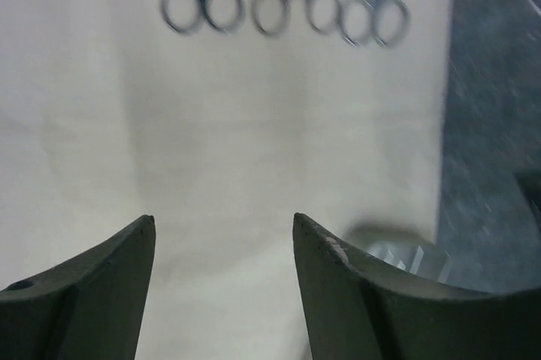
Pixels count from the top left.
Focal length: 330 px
the scissors seen at 228,28 separation from fingertips: 5 inches
